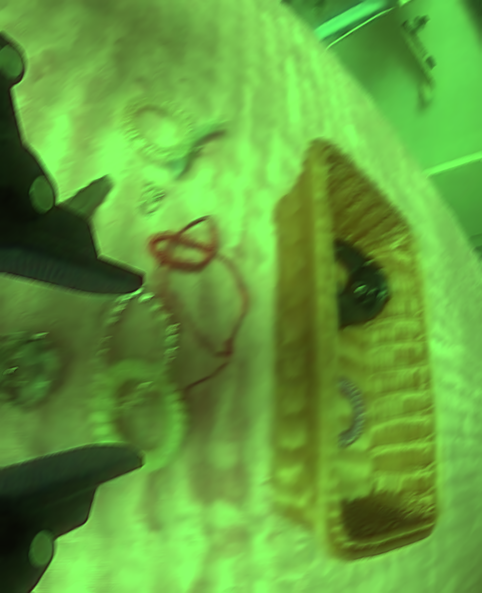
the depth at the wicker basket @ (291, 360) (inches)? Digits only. 11.2
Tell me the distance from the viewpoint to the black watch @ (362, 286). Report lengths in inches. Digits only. 13.5
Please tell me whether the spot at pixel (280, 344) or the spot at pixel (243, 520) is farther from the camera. spot at pixel (280, 344)
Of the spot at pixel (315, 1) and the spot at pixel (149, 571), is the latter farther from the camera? no
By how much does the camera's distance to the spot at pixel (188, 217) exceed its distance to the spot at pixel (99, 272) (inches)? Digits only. 7.0
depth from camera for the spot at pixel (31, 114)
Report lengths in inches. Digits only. 8.0
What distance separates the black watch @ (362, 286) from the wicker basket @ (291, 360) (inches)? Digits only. 3.9
